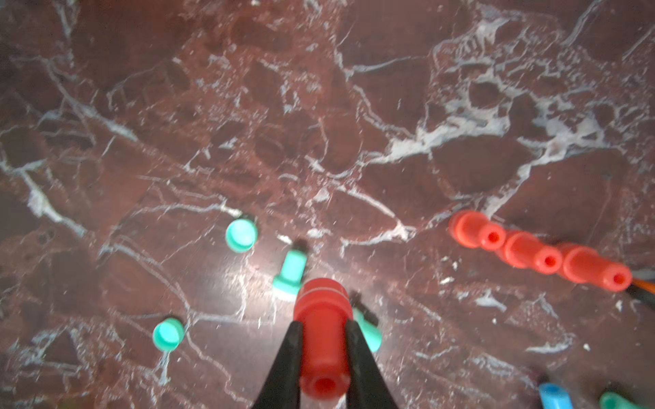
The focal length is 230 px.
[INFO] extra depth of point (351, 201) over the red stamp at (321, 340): 11.8cm
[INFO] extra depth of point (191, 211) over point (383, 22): 2.9cm
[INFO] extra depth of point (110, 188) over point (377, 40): 3.3cm
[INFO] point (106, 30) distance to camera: 20.6cm
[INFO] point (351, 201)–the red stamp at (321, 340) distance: 12.9cm
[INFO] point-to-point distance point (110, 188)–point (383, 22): 28.3cm
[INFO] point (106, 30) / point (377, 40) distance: 24.0cm
